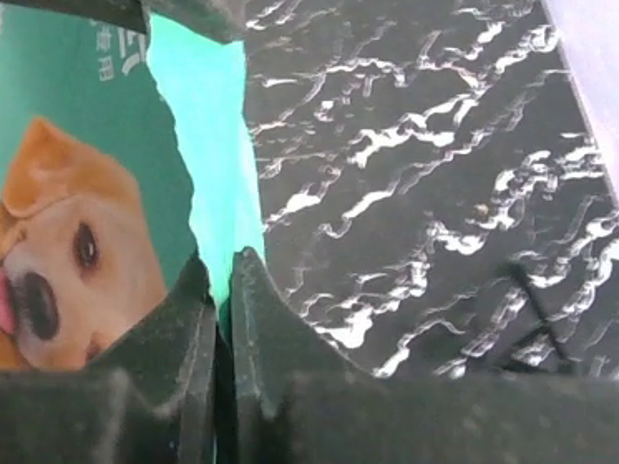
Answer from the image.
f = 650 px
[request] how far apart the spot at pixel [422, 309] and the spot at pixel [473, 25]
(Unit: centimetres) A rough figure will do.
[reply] around 27cm
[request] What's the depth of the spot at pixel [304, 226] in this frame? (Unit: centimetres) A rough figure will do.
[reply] around 55cm
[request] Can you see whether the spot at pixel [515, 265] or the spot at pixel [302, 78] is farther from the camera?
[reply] the spot at pixel [515, 265]
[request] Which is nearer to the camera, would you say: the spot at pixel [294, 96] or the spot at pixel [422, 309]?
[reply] the spot at pixel [294, 96]
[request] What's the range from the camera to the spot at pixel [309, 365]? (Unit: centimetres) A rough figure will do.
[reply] around 8cm
